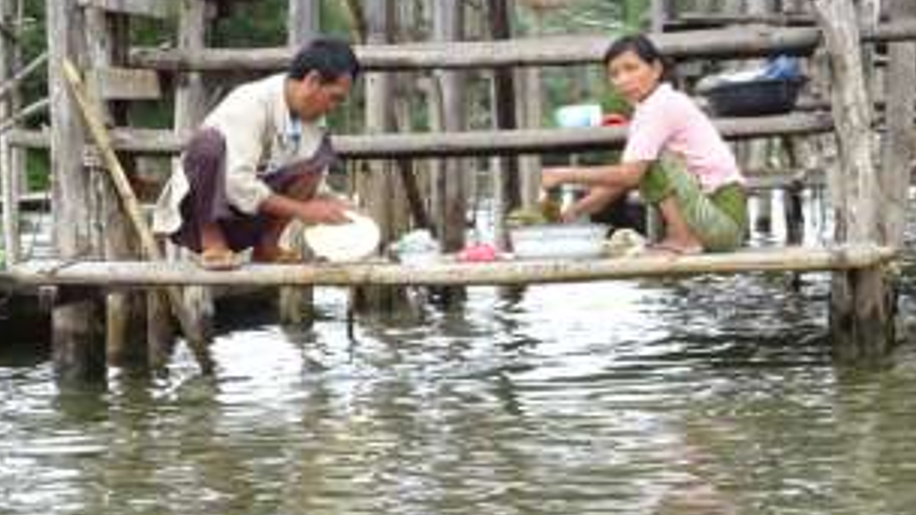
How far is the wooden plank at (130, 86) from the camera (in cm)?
972.7
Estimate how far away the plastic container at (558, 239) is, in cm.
922.3
